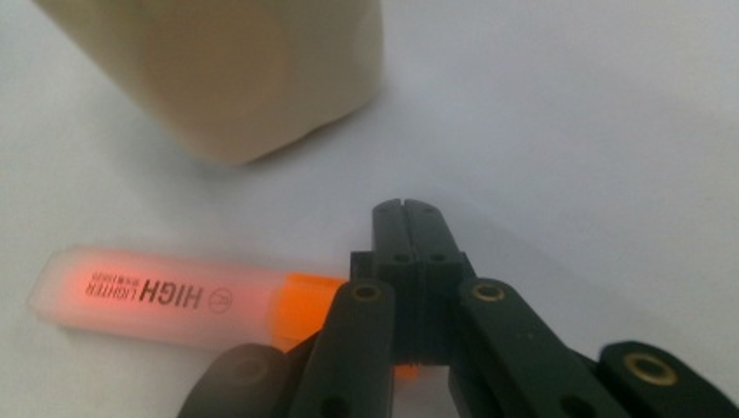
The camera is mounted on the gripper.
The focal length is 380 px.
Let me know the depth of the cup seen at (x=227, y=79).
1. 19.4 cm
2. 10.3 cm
2.
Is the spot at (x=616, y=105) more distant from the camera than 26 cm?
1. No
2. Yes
1.
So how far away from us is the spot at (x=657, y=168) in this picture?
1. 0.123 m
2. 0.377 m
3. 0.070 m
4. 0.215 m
1.
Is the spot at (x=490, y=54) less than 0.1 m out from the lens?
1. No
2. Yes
1.
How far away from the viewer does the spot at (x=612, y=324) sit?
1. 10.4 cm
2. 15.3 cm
1.
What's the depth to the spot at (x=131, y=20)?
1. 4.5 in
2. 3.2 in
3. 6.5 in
2.
